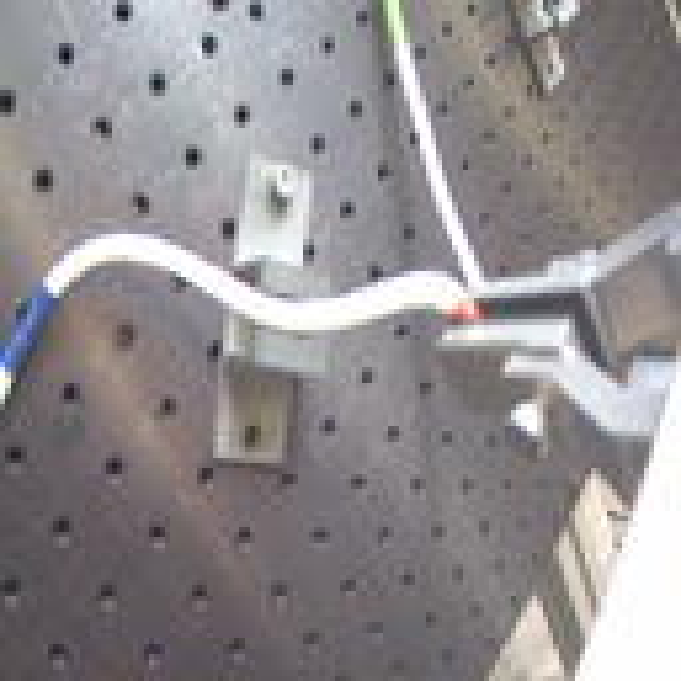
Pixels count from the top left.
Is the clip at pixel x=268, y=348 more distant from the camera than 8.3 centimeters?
Yep.
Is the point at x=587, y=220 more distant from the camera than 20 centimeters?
Yep.
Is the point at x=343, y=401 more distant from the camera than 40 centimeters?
Nope.
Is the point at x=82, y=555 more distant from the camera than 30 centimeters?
Nope.
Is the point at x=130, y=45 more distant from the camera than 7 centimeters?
Yep.
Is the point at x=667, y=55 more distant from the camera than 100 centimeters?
Nope.
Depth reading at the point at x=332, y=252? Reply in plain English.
It's about 22.3 centimeters away.
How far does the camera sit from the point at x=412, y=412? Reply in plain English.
Maybe 24.8 centimeters.
